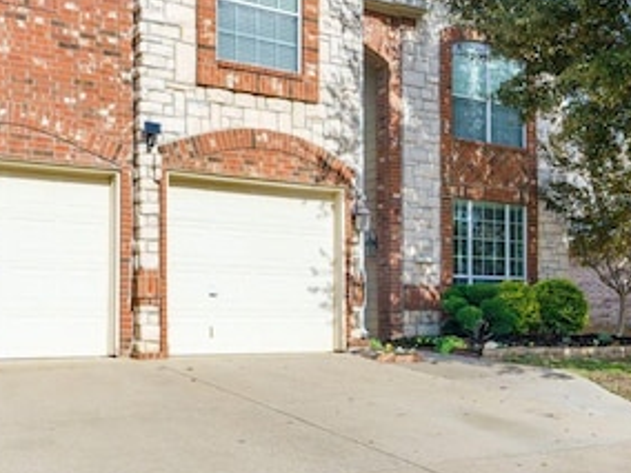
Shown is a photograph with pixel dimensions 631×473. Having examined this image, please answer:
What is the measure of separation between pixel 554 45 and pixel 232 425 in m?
7.50

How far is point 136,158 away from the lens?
11.6 metres

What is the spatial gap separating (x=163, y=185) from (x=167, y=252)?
0.88 metres

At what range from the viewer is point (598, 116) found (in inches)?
485

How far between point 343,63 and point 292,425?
714 cm

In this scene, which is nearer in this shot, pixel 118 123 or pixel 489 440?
pixel 489 440

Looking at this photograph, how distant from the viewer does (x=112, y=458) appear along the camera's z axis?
6585mm

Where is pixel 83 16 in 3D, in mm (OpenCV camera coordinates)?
(-2971, -2821, 11350)

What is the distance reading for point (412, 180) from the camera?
54.1 ft

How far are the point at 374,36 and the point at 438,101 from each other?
1843 millimetres

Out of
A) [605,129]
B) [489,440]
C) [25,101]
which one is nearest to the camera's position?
[489,440]

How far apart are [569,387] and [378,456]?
4.23m

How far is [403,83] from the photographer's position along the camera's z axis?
652 inches

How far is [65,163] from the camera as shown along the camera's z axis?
11.2 metres

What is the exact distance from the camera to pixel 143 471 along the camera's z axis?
248 inches

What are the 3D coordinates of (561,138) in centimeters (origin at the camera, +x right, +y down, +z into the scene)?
(386, -155, 1401)

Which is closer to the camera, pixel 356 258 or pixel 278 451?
pixel 278 451

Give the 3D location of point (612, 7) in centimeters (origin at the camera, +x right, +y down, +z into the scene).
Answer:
(393, -304, 1170)

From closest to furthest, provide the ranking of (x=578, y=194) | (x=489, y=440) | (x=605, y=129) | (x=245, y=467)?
(x=245, y=467), (x=489, y=440), (x=605, y=129), (x=578, y=194)

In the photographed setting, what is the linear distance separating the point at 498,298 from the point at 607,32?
556 centimetres

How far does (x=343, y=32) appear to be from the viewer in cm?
1370

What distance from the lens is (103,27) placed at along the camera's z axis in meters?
11.5

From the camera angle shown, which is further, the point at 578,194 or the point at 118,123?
the point at 578,194
